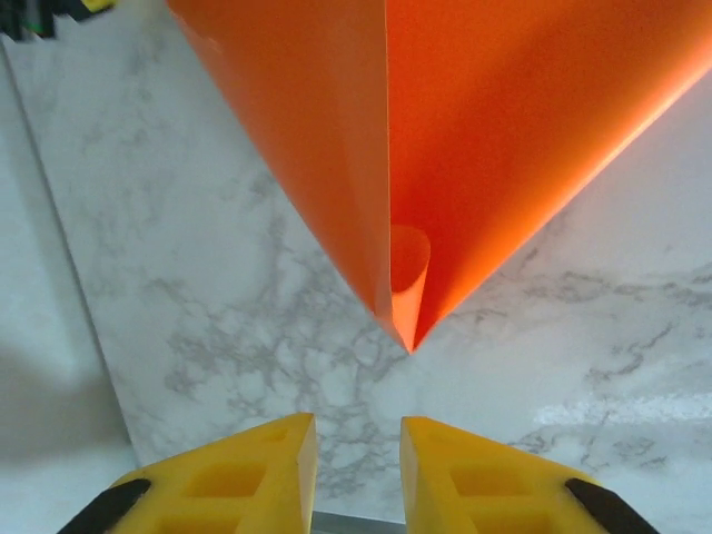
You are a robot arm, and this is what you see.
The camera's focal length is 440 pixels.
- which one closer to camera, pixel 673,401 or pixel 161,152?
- pixel 673,401
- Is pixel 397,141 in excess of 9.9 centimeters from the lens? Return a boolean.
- true
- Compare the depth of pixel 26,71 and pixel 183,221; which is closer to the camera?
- pixel 183,221
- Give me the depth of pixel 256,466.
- 7.0 centimeters
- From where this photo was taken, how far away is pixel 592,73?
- 13.9 centimeters
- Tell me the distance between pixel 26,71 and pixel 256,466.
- 66.4 centimeters
